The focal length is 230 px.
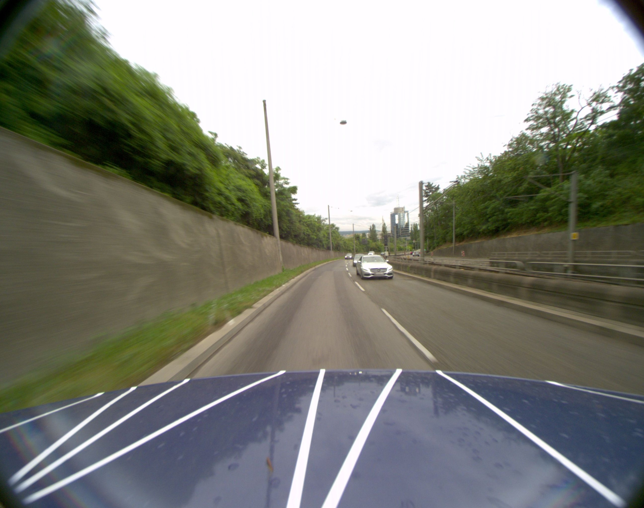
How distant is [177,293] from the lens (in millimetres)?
5110

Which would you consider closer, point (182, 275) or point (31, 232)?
point (31, 232)

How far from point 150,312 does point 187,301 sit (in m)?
1.12

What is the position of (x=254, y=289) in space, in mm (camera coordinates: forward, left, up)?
(9181, 2795, -1324)

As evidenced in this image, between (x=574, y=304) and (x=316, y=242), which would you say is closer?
(x=574, y=304)

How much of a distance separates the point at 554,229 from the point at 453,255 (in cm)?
2178

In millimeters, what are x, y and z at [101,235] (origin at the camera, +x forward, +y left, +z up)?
(3570, 3505, 335)

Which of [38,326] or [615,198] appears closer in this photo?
[38,326]

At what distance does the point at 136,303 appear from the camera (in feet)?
13.3

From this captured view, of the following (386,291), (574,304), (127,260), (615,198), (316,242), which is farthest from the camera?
(316,242)

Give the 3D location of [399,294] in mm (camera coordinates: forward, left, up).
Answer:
(9152, -3066, -1519)

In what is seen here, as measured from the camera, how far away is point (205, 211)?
9.34 metres

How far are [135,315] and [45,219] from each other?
6.17 ft

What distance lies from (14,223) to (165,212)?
8.55ft

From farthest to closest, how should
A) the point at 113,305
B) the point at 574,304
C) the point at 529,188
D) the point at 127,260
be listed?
the point at 529,188 > the point at 574,304 > the point at 127,260 > the point at 113,305

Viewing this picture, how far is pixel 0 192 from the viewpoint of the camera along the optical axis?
2.53 metres

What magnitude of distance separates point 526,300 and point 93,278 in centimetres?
915

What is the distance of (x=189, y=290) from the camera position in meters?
5.58

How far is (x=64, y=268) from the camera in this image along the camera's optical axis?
3.02 meters

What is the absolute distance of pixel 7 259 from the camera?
248cm

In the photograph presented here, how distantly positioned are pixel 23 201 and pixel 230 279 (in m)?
5.44

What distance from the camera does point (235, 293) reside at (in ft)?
25.8

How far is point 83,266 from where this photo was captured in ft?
10.6
